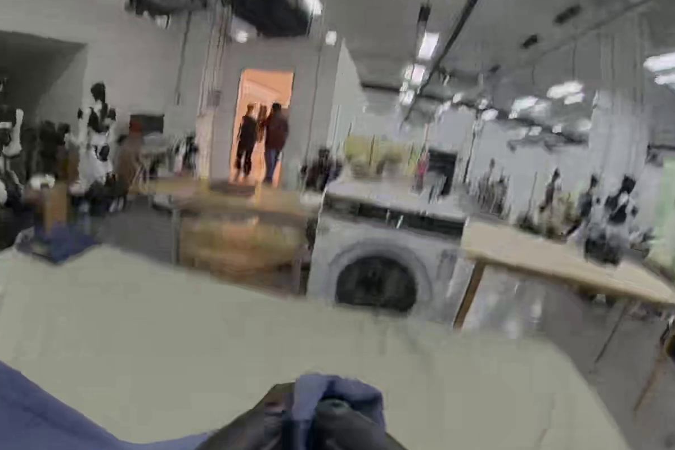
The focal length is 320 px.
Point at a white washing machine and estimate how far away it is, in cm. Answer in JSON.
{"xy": [387, 244], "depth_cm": 121.1}
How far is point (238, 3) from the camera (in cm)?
411.8
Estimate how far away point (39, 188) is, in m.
2.352
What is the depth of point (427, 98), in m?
6.547
